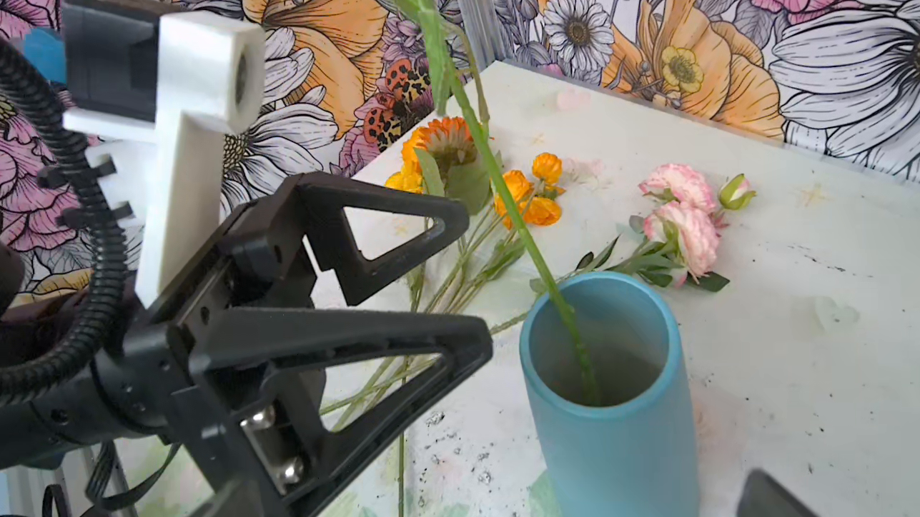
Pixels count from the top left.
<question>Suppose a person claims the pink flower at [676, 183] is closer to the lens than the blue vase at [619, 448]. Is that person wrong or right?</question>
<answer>Wrong</answer>
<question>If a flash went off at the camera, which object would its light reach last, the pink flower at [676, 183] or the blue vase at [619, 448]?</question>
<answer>The pink flower</answer>
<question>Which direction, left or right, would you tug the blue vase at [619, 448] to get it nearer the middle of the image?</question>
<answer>Left</answer>
